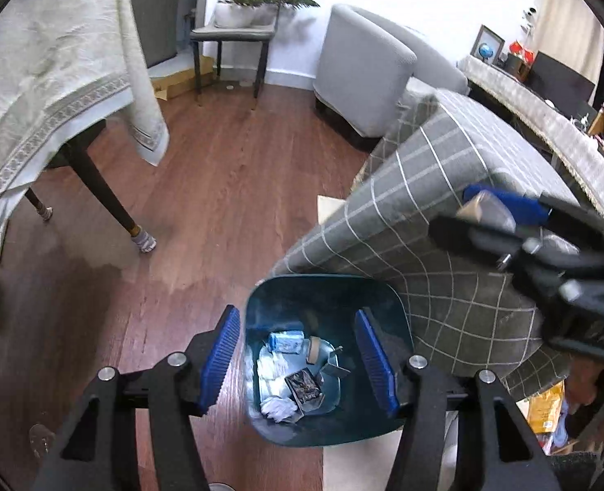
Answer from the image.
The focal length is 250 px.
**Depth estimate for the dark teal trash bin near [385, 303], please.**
357 millimetres

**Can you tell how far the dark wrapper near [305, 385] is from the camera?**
474 millimetres

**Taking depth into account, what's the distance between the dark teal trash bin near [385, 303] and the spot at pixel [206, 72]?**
1592 millimetres

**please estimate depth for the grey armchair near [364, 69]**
819 millimetres

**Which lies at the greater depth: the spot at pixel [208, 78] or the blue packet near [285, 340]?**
the spot at pixel [208, 78]

